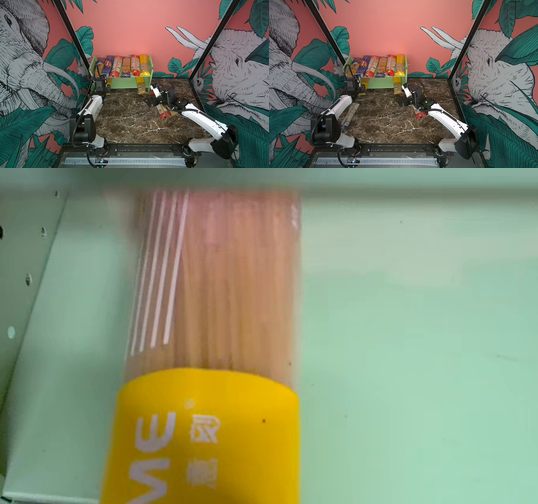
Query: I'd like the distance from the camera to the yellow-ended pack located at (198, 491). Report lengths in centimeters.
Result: 9.6
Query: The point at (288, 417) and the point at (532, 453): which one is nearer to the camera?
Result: point at (288, 417)
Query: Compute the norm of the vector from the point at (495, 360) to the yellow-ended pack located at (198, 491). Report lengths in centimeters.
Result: 15.3
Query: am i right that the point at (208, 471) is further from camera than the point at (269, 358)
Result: No
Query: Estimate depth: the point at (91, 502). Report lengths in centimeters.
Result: 14.6
